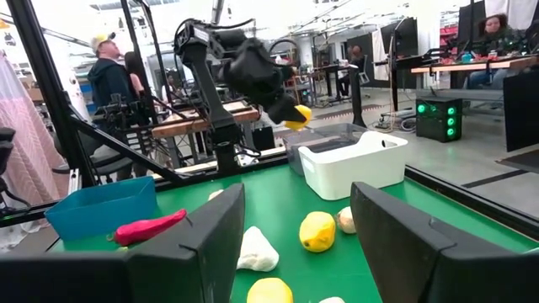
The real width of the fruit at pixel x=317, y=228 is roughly 5 centimeters.
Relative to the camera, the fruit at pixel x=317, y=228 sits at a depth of 38 centimeters.
